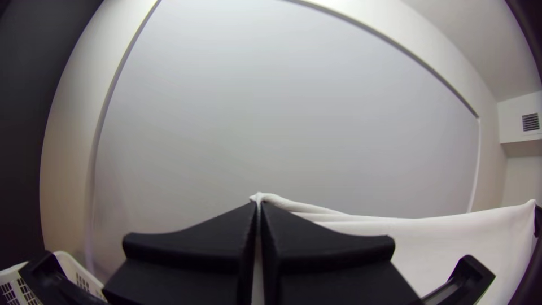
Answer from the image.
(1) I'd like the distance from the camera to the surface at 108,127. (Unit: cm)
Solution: Around 61.1 cm.
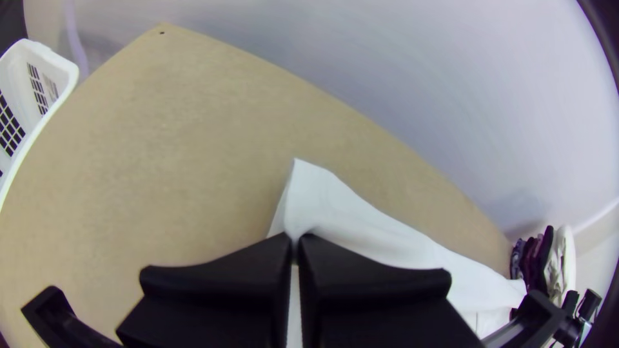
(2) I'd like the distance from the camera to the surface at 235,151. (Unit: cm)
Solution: Around 18.6 cm.
